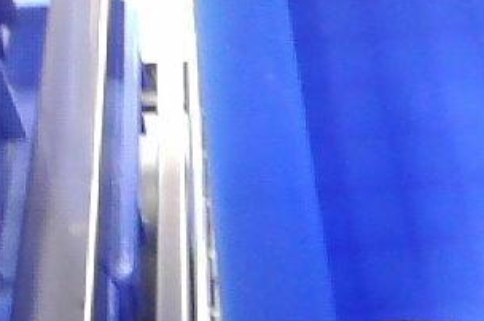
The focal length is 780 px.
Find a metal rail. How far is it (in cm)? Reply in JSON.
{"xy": [62, 172], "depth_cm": 39.8}
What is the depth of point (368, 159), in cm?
28.9
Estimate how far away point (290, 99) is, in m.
0.117
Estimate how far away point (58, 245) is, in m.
0.376
